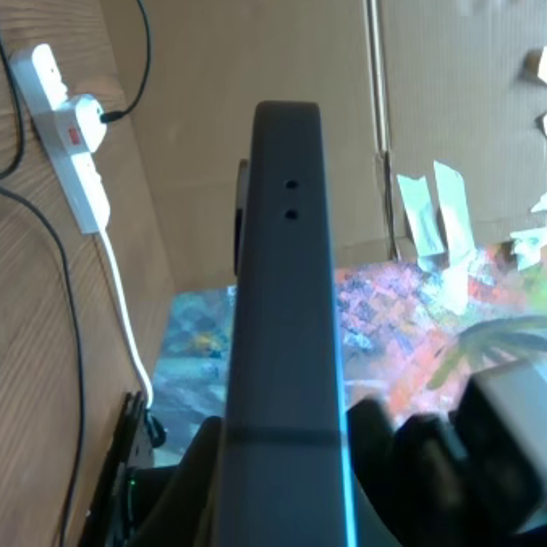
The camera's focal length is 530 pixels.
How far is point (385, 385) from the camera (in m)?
1.159
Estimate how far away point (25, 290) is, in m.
0.454
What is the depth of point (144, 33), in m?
0.868
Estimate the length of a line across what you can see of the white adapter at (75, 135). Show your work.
True size ≈ 19.9 cm
Opposite edges: (38, 46), (109, 216)
Size in pixels = √((109 − 38)² + (216 − 46)²) = 184 px
